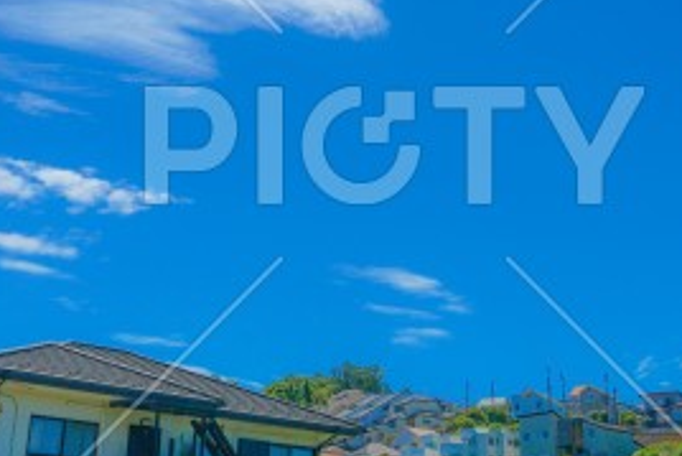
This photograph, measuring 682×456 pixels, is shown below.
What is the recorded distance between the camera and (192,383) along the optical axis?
1100 inches

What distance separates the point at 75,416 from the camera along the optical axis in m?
23.1

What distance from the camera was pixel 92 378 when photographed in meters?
23.8

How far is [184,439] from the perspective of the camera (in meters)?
24.7

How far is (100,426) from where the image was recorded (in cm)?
2343

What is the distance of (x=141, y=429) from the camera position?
943 inches

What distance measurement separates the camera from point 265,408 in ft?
93.1

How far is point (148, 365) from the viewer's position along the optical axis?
28230mm

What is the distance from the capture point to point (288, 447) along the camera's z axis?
27871 millimetres
